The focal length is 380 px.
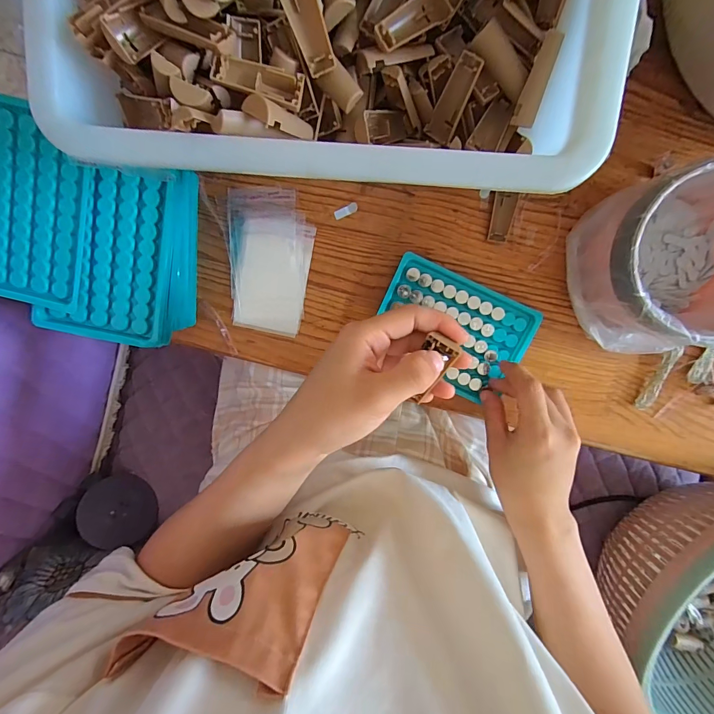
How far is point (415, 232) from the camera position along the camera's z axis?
333mm

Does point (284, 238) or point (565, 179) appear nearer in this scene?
point (565, 179)

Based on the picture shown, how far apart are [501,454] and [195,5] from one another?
0.34 metres

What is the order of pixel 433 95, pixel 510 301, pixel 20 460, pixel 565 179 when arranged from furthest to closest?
pixel 20 460 > pixel 510 301 > pixel 433 95 > pixel 565 179

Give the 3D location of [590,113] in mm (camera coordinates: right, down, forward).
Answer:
(124, -129, 202)

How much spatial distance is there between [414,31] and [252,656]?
1.157 ft

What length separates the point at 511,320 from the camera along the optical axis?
33.3 cm

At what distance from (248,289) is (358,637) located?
0.27 metres

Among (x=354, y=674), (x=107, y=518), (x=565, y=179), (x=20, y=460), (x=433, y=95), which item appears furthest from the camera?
(x=107, y=518)

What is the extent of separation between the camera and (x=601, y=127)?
0.20m

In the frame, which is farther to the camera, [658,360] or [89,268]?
[658,360]

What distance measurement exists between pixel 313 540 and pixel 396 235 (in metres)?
0.25

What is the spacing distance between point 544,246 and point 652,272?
88 millimetres

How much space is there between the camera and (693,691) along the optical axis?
41.6 cm

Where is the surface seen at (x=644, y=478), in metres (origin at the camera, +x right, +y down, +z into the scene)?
(0.341, 0.144, 0.449)

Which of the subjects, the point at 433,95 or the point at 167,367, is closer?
the point at 433,95

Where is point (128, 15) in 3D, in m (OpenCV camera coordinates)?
(-0.122, -0.182, 0.203)

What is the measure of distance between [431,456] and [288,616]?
0.627 ft

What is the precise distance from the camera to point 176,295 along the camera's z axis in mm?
302

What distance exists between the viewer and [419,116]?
261 mm

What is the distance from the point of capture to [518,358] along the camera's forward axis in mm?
337

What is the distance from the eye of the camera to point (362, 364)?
0.21 m

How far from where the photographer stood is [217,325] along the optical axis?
0.35 m
